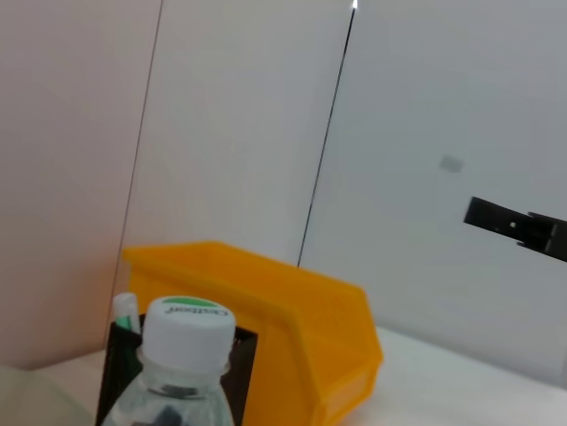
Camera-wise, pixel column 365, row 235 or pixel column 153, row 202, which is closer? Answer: Pixel column 153, row 202
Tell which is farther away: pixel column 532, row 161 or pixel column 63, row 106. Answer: Pixel column 532, row 161
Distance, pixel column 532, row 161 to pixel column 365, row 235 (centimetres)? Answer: 25.6 centimeters
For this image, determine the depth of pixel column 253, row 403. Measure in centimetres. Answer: 46.6 centimeters
